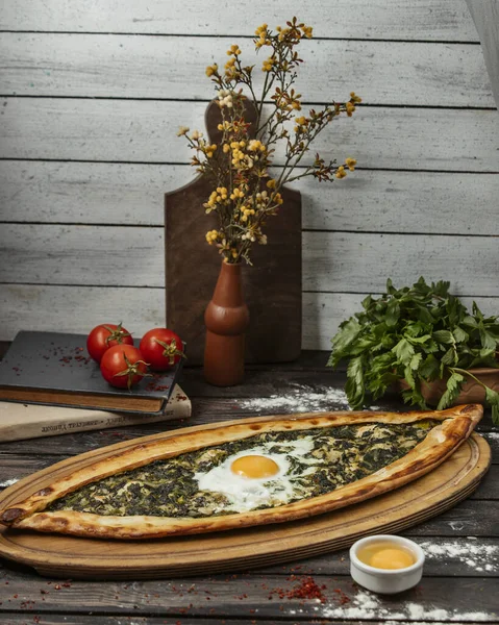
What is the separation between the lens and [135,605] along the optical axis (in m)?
1.53

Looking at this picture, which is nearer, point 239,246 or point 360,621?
point 360,621

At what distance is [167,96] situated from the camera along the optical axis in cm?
261

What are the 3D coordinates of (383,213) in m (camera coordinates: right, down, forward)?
(0.43, -0.32, 2.71)

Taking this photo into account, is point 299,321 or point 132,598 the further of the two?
point 299,321

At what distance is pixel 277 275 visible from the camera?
271cm

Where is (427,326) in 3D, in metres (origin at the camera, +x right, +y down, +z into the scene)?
(0.50, 0.04, 2.35)

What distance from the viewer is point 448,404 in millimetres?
2254

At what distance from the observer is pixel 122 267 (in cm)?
276

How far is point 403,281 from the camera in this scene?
2.77m

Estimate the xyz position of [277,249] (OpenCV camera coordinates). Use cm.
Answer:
(9, -20, 268)

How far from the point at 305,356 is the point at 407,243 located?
50 cm

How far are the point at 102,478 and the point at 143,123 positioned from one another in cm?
123

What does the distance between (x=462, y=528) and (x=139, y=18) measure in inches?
67.7

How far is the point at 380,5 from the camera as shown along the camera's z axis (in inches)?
99.7

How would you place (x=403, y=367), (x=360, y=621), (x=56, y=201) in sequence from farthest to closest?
(x=56, y=201) > (x=403, y=367) > (x=360, y=621)

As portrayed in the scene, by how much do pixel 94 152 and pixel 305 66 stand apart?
0.71m

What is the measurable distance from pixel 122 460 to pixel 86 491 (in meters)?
0.13

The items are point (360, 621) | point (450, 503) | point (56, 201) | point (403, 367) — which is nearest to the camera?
point (360, 621)

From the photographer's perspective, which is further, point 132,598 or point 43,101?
point 43,101

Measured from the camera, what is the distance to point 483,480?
201cm

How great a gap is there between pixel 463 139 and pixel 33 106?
1.34 m

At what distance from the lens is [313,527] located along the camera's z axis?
1.73m
